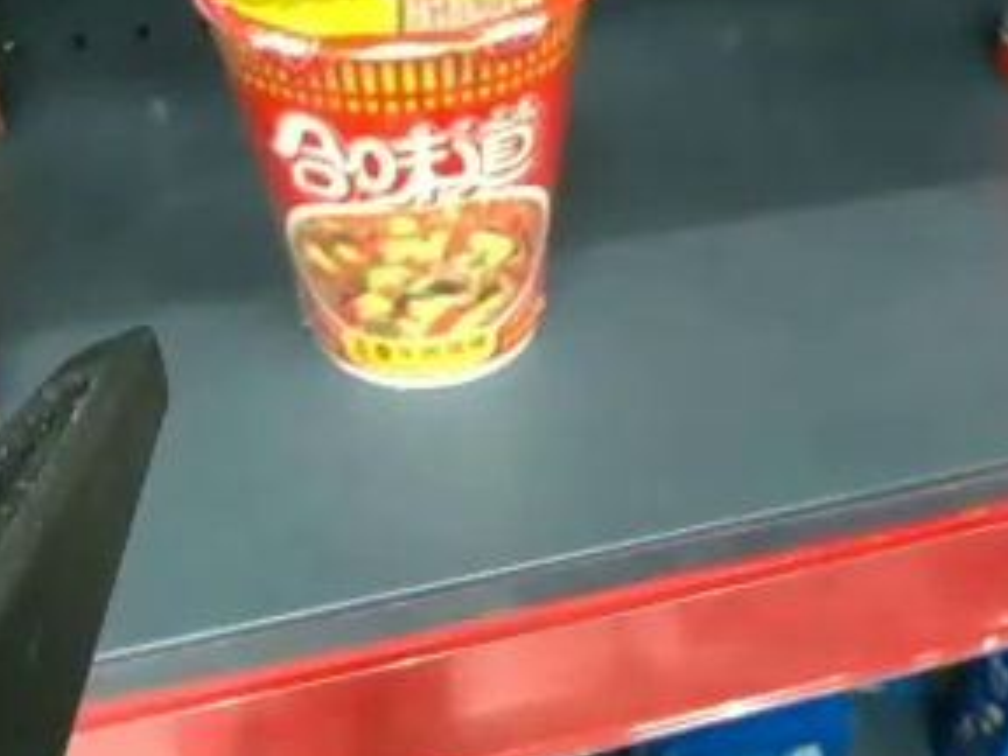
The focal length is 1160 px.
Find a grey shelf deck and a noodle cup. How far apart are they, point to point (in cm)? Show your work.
Grey shelf deck: at (855, 225), depth ≈ 37.7 cm
Noodle cup: at (390, 1), depth ≈ 25.1 cm
Offset in the image plane ≈ 14.0 cm
Depth offset = 37.7 - 25.1 = 12.6 cm
Distance = √(offset in the image plane² + depth offset²) = √(14.0² + 12.6²) = 18.8 cm
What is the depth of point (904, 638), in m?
0.29
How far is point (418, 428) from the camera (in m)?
0.31
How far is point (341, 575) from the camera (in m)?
0.27
